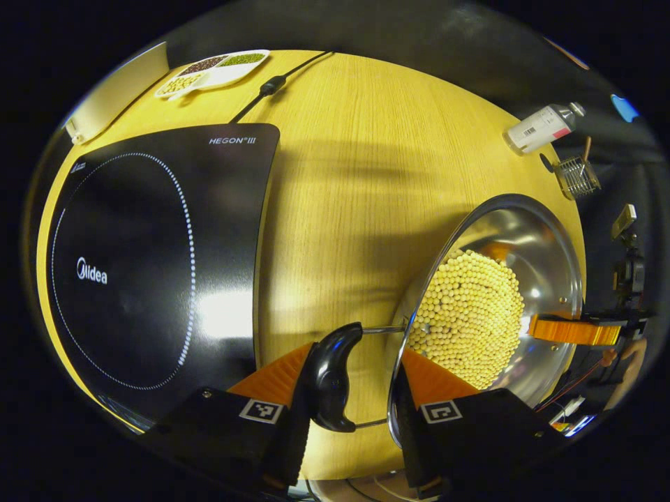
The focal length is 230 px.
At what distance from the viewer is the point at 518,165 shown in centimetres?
24.3

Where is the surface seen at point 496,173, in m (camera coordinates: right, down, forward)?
(0.214, -0.121, 0.226)

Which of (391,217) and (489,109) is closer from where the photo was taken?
(391,217)

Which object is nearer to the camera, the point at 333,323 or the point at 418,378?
the point at 418,378

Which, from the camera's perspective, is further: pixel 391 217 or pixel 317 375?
pixel 391 217

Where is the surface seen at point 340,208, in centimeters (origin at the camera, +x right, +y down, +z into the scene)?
(0.4, -4.0, 18.2)

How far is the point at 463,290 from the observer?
0.582 feet

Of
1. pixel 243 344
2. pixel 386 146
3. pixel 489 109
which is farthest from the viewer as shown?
pixel 489 109

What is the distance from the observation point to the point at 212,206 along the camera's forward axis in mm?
120

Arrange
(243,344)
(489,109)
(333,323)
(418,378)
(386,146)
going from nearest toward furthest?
(418,378) → (243,344) → (333,323) → (386,146) → (489,109)

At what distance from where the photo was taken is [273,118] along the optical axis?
188 mm

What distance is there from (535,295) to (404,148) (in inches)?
9.64

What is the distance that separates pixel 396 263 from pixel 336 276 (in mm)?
53

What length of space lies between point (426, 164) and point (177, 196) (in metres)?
0.229

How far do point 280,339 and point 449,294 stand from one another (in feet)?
0.490

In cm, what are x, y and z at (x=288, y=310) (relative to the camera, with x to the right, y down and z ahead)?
(-3.6, 5.1, 16.2)

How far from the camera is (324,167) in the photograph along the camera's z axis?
0.612 ft

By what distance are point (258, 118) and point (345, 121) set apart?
93 millimetres

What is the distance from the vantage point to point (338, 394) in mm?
96

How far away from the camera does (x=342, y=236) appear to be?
17.9cm

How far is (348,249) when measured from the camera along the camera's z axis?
0.178 m

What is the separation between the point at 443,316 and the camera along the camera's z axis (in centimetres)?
17.0

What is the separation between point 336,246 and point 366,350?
10.1cm
